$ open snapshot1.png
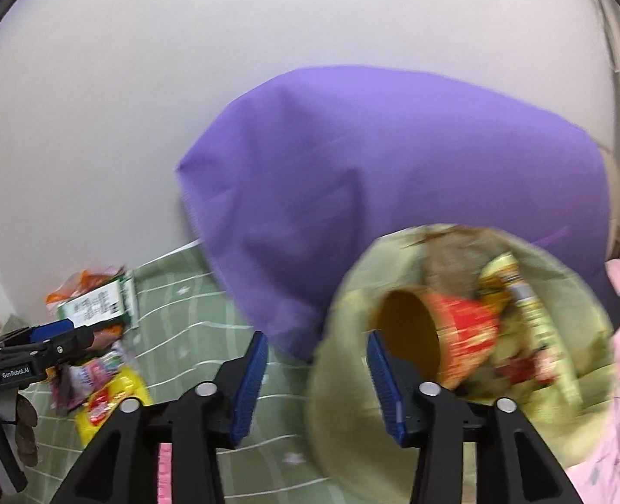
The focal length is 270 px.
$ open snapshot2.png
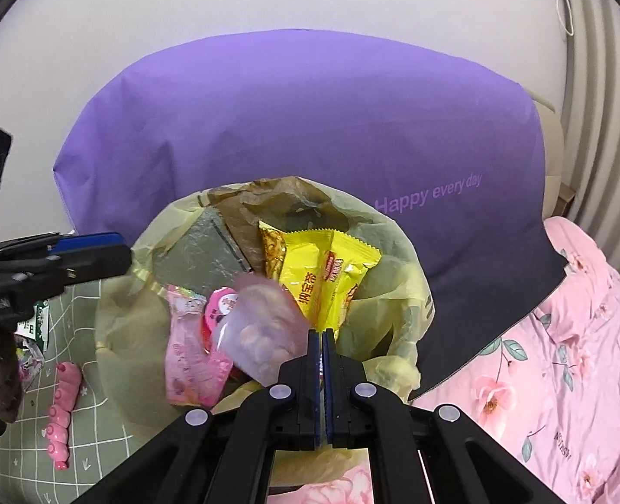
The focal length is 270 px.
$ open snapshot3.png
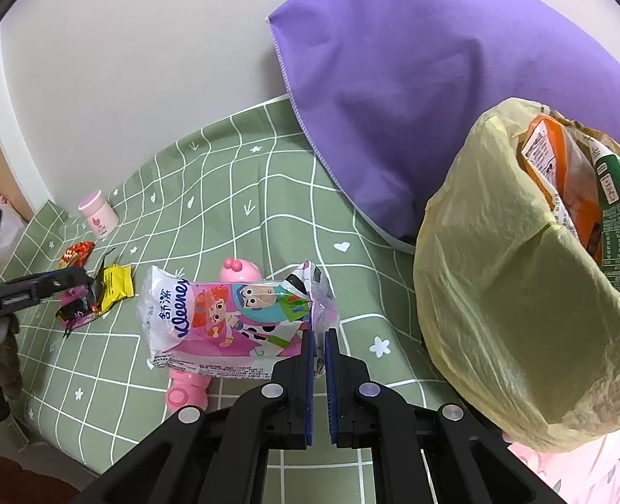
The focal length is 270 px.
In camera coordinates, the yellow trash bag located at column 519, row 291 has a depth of 8.4 cm.
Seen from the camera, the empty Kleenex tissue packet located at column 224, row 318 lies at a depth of 12.1 cm.
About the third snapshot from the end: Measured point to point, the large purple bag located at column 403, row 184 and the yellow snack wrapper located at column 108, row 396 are 44.1 cm apart.
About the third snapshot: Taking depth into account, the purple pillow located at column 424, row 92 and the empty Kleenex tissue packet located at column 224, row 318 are 25.6 cm apart.
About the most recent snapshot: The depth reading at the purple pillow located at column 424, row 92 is 21.0 cm.
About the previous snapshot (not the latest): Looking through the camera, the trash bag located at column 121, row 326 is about 14.4 cm away.
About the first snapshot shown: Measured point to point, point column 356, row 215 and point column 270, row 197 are 10.1 cm apart.
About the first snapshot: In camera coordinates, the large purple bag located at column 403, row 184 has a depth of 26.4 cm.
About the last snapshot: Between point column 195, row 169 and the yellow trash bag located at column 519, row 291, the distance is 35.7 cm.
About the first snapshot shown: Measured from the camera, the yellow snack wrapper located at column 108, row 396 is 23.5 cm away.
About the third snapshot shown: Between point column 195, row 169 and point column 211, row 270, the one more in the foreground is point column 211, row 270.
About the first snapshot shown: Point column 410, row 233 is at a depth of 21.9 cm.
